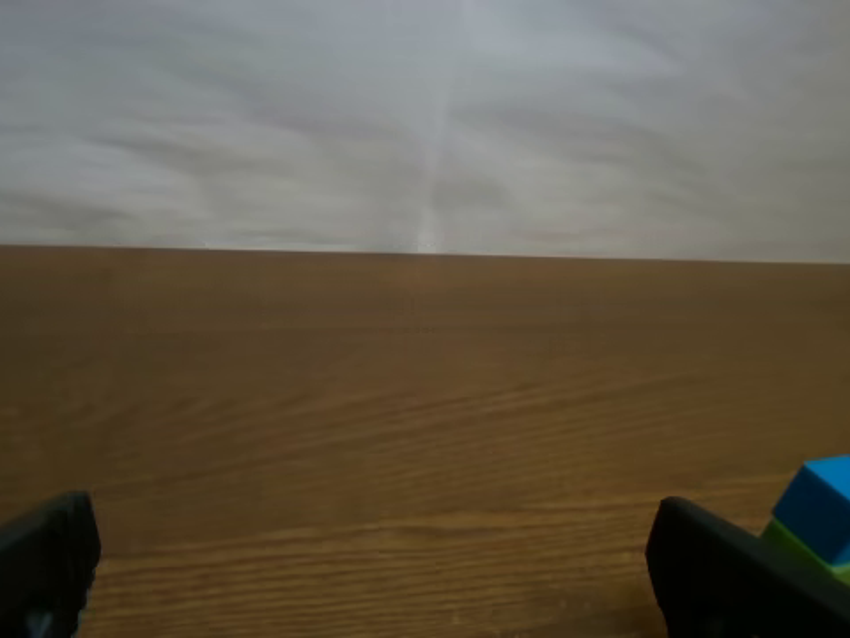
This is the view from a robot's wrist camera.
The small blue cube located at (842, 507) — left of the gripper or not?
no
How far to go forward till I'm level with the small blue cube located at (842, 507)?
Close to 5.4in.
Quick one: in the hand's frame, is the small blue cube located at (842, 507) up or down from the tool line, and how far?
Move the gripper 4.7in down.
